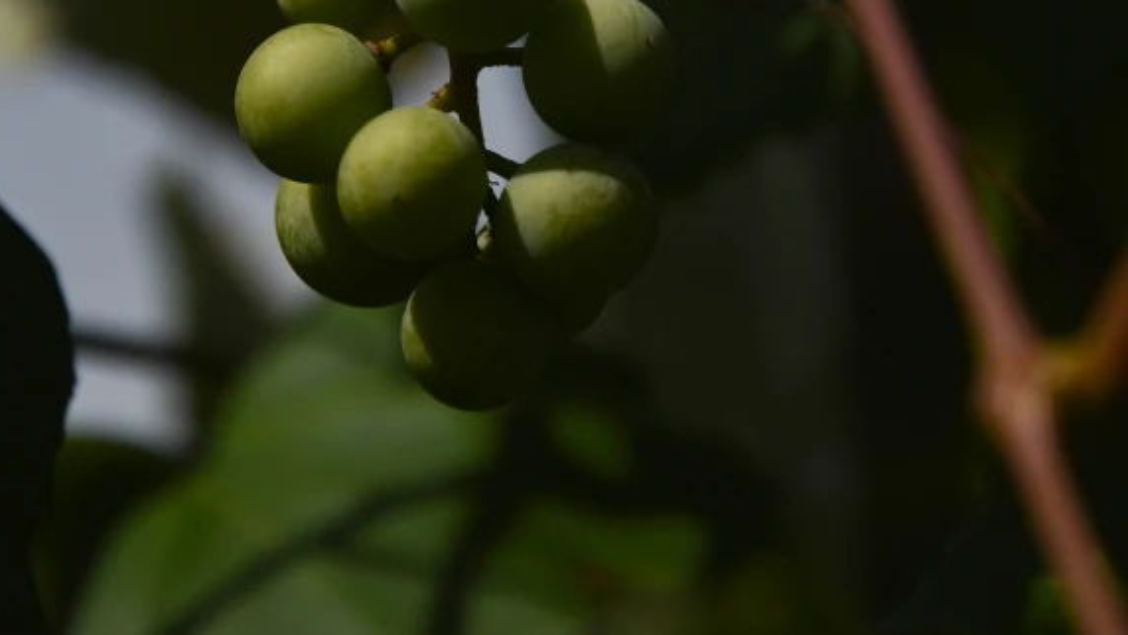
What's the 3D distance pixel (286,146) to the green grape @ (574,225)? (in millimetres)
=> 26mm
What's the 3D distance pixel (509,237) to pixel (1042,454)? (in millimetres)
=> 67mm
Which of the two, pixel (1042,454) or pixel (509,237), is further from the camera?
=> pixel (509,237)
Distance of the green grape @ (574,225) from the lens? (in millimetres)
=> 259mm
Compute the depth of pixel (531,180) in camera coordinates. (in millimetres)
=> 262mm
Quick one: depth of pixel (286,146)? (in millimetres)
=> 263mm
